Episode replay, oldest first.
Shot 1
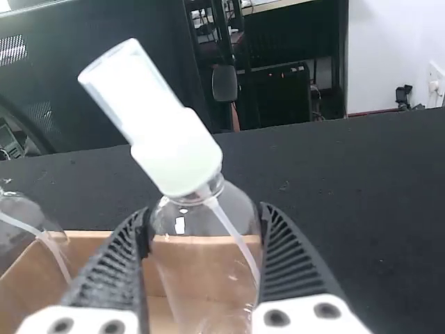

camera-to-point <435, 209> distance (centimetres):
22.3
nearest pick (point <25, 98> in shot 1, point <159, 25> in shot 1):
point <159, 25> in shot 1
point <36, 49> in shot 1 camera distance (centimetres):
60.4
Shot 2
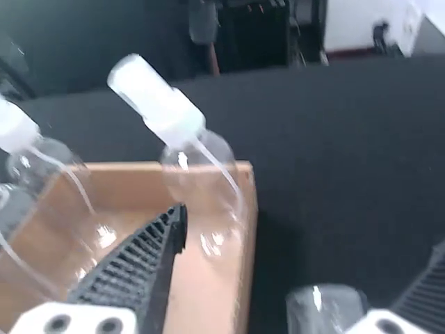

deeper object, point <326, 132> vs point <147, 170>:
point <326, 132>
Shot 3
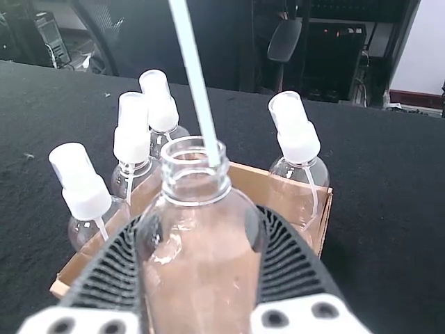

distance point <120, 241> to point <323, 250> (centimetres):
20.6
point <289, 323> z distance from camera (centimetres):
7.4
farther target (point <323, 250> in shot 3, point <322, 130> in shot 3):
point <322, 130> in shot 3
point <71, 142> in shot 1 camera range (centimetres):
74.9
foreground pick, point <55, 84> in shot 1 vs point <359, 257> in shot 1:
point <359, 257> in shot 1
